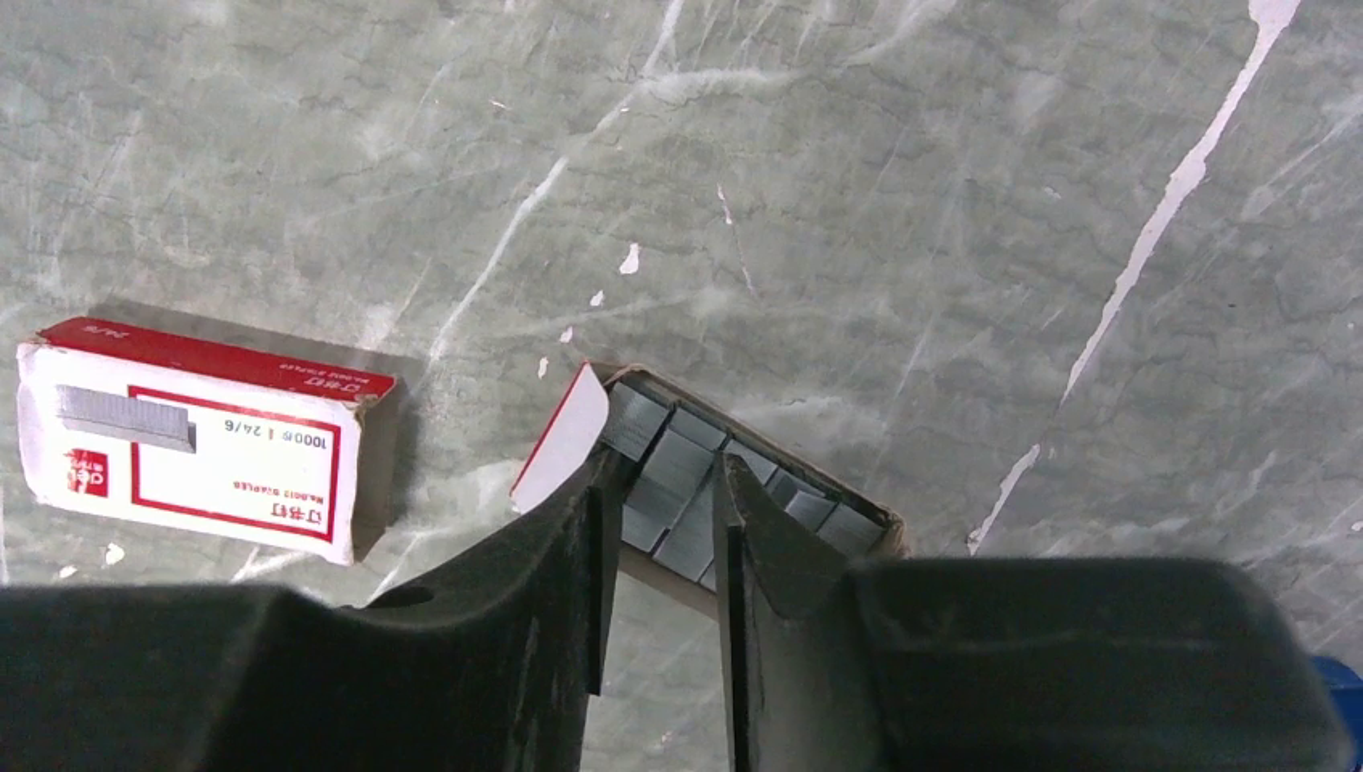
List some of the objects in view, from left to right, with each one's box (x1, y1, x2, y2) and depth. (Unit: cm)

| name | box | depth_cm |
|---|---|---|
| red and white box | [18, 317, 397, 565] | 14.0 |
| open staple box | [511, 362, 908, 614] | 15.3 |

